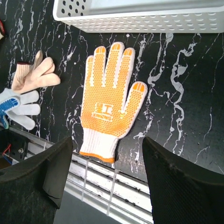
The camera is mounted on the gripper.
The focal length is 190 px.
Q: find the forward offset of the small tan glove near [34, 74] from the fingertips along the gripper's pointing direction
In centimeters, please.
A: Roughly 29.7 centimeters.
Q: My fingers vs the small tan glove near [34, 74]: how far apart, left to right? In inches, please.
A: 7.4 inches left.
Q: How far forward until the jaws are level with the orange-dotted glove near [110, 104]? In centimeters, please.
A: Roughly 17.1 centimeters.
